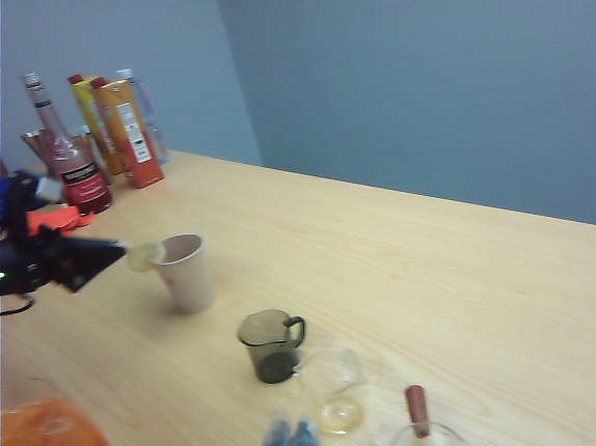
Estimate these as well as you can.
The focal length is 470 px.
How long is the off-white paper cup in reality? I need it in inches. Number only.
4.3
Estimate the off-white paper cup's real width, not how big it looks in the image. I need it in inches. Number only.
2.4
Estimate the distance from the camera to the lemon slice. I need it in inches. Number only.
24.0
